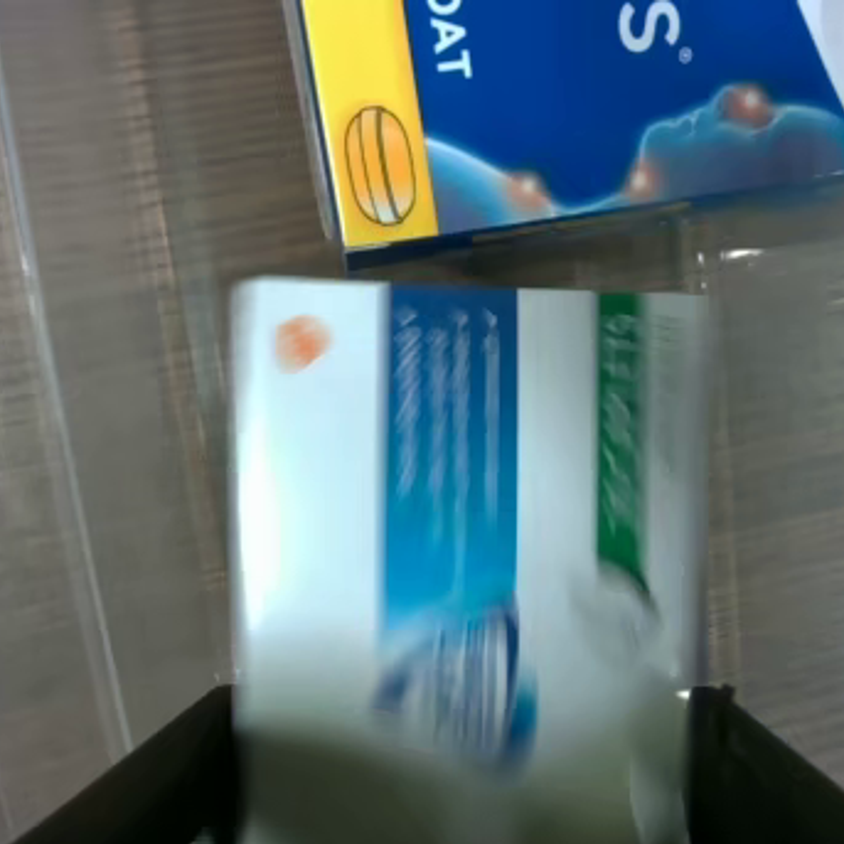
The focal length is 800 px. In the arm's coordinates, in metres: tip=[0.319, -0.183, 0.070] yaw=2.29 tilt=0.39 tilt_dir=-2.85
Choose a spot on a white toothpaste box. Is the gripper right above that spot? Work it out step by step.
White toothpaste box: pixel (468, 468)
Spot straight below the gripper: (466, 726)
Offset right in the picture ≈ -0.003 m
Offset up in the picture ≈ 0.033 m
Picture right, in the arm's axes = (cos(yaw), sin(yaw)) = (cos(2.29), sin(2.29)) = (-0.659, 0.752)
Picture up, in the arm's axes = (-sin(yaw), cos(yaw)) = (-0.752, -0.659)
Move = offset right × picture right + offset up × picture up = -0.003 × (-0.659, 0.752) + 0.033 × (-0.752, -0.659) = (-0.023, -0.024) m
New position = tip + move = (0.319, -0.183) + (-0.023, -0.024) = (0.296, -0.207) m
Distance to move = √((-0.023)² + (-0.024)²) = 0.033 m
Lined up (within 0.02 m)? 0.033 ≥ 0.02, so no
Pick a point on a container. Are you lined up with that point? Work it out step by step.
Container: pixel (47, 143)
Spot straight below the gripper: (466, 726)
Offset right in the picture ≈ -0.070 m
Offset up in the picture ≈ 0.085 m
Picture right, in the arm's axes = (cos(yaw), sin(yaw)) = (cos(2.29), sin(2.29)) = (-0.659, 0.752)
Picture up, in the arm's axes = (-sin(yaw), cos(yaw)) = (-0.752, -0.659)
Move = offset right × picture right + offset up × picture up = -0.070 × (-0.659, 0.752) + 0.085 × (-0.752, -0.659) = (-0.018, -0.109) m
New position = tip + move = (0.319, -0.183) + (-0.018, -0.109) = (0.301, -0.292) m
Distance to move = √((-0.018)² + (-0.109)²) = 0.110 m
Lined up (within 0.02 m)? 0.110 ≥ 0.02, so no
